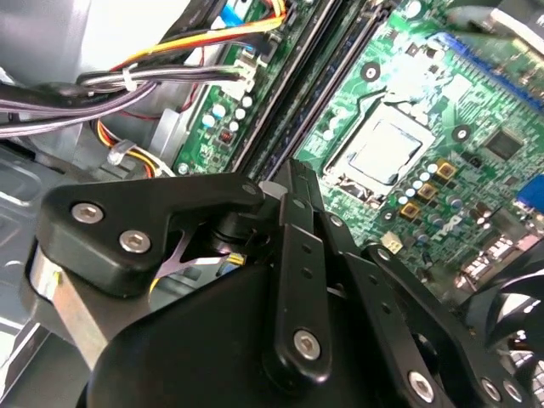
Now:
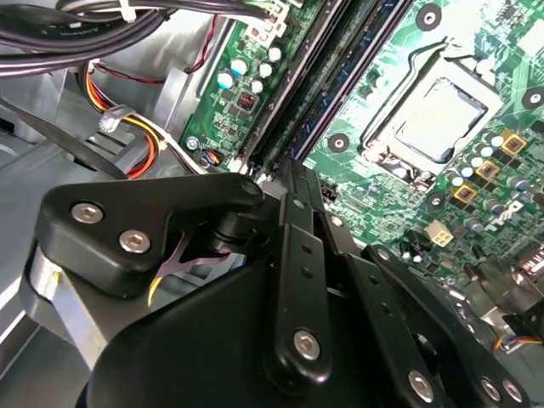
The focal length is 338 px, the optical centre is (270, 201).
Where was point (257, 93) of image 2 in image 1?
[234, 131]
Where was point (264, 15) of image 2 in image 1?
[235, 78]
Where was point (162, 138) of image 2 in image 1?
[158, 167]
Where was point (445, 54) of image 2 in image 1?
[385, 100]
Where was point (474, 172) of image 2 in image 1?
[416, 193]
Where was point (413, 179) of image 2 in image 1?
[367, 198]
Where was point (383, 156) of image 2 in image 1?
[341, 180]
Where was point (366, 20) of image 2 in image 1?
[321, 74]
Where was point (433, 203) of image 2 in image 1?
[386, 217]
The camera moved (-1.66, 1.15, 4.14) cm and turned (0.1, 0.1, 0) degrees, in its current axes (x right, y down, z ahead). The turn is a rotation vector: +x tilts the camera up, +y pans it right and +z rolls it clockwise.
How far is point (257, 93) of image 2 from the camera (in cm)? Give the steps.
In image 1: (234, 131)
Lens distortion: small
Corrected for the turn = (234, 131) rotated by (-0.1, -0.1, 0) degrees = (233, 132)
Disparity in y = 132 - 93 = 39 px
Pixels from centre = 132 - 201 = -69 px
Depth = (focal length * move down - pixels from centre * move ahead) / disparity = (338 * 1.15 - (-69) * 4.14) / 39 = (388.7 - (-285.66)) / 39 = 674.36 / 39 = 17.3 cm
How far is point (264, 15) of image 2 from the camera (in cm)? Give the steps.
In image 1: (235, 78)
Lens distortion: small
Corrected for the turn = (235, 78) rotated by (-0.1, -0.1, 0) degrees = (234, 79)
Disparity in y = 79 - 15 = 64 px
Pixels from centre = 79 - 201 = -122 px
Depth = (focal length * move down - pixels from centre * move ahead) / disparity = (338 * 1.15 - (-122) * 4.14) / 64 = (388.7 - (-505.08)) / 64 = 893.78 / 64 = 14.0 cm
